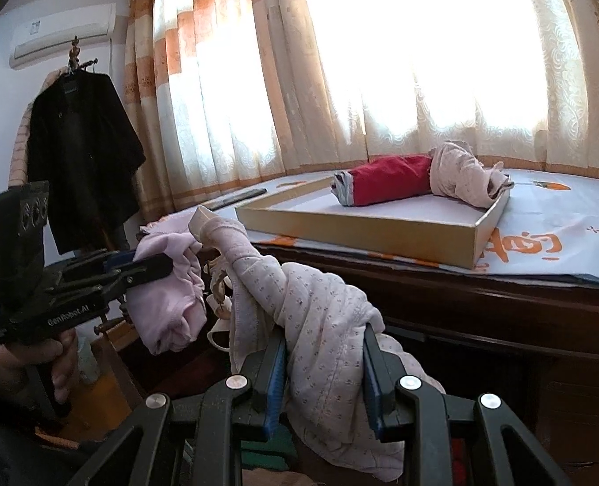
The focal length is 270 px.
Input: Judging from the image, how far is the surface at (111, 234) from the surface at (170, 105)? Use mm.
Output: 733 mm
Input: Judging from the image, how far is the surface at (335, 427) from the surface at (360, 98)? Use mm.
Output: 761 mm
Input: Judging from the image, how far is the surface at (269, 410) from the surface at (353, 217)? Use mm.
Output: 166 mm
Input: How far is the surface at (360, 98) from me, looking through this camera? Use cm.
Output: 66.2 cm
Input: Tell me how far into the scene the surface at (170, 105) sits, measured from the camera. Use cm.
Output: 121.0 cm
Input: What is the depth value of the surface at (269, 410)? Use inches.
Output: 2.6 in
